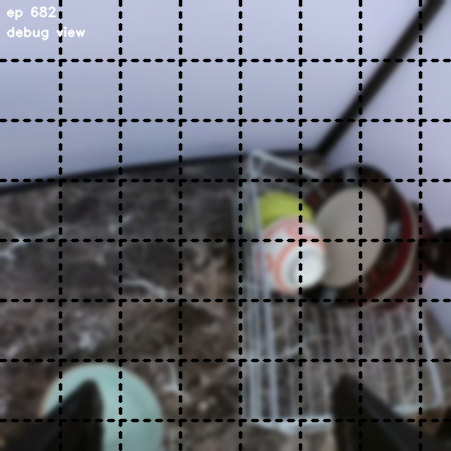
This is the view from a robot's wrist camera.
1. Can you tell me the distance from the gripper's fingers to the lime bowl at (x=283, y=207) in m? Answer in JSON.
{"result_m": 0.379}
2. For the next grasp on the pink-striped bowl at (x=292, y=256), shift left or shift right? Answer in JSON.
{"result": "right"}
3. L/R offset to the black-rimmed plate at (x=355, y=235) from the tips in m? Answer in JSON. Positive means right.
{"right_m": 0.205}
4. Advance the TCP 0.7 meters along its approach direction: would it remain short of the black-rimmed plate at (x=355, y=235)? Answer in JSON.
{"result": false}
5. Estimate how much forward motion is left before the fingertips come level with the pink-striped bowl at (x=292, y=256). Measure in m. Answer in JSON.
{"result_m": 0.290}
